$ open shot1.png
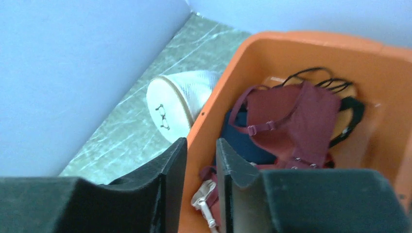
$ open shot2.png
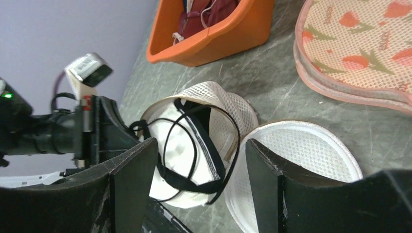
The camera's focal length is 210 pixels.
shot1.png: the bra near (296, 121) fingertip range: 0.214 metres.
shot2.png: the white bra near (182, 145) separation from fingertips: 0.139 metres.
